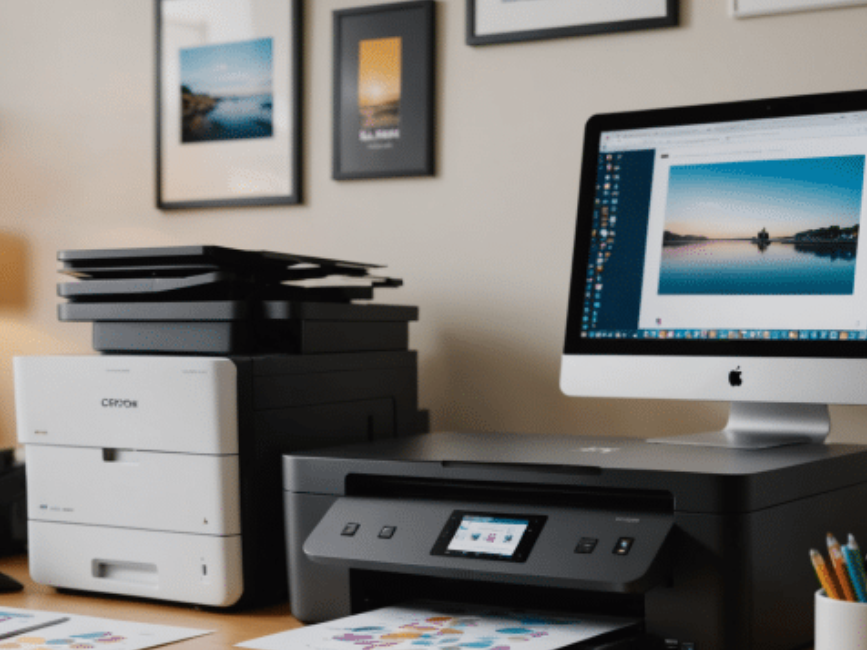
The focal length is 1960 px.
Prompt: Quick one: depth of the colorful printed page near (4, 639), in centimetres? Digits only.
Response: 166

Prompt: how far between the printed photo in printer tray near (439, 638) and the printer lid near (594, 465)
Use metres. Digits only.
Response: 0.19

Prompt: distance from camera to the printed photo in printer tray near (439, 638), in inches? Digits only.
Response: 62

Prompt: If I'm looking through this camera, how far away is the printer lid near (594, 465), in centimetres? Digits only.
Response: 160

